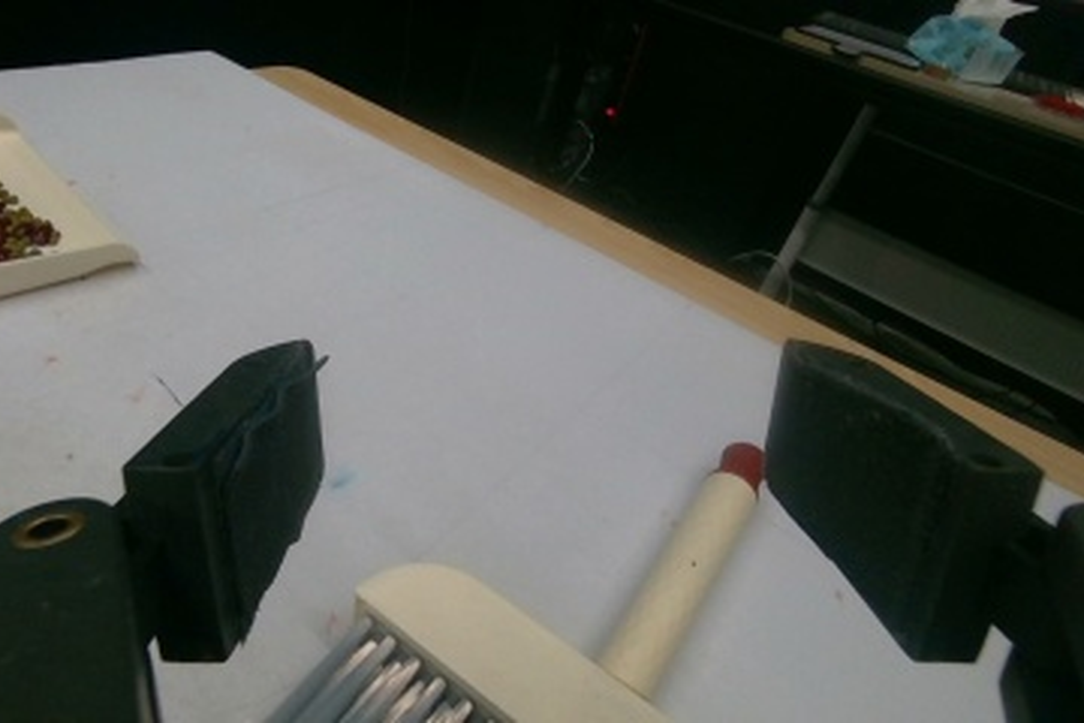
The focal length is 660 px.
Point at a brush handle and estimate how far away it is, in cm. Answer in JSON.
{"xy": [645, 640], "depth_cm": 21.1}
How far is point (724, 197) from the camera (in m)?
1.71
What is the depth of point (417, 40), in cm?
138.9
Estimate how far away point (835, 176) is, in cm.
142.2
